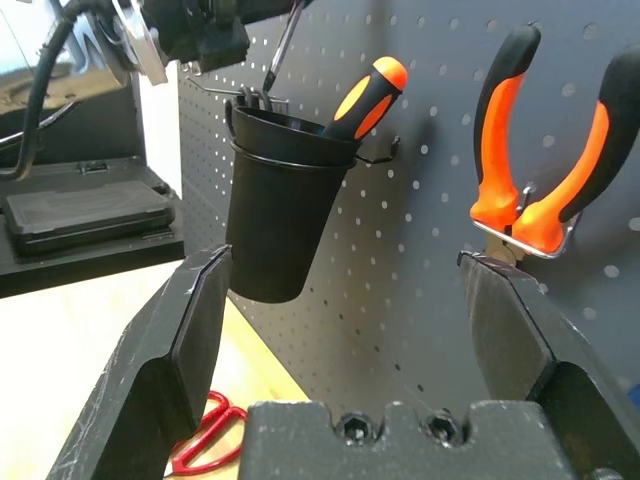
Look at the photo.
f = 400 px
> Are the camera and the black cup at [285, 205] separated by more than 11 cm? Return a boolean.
True
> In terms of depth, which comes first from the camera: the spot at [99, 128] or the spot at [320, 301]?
spot at [320, 301]
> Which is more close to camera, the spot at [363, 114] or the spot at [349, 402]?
spot at [363, 114]
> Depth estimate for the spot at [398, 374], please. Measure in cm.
31.5
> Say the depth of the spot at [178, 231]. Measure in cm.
98.4
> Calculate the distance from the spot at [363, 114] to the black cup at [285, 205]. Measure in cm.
7.0
